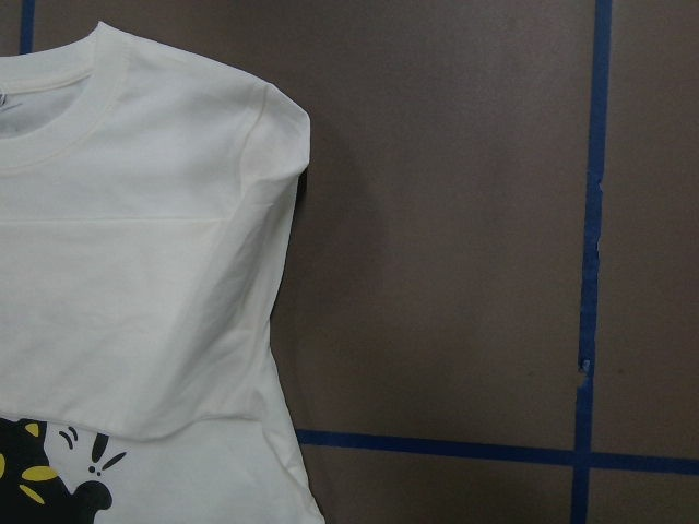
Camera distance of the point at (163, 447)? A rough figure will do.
0.35 meters
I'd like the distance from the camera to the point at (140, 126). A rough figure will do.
0.36 meters
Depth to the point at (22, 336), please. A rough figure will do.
0.36 meters
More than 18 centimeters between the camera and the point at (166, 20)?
yes
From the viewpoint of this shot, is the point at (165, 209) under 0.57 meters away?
yes
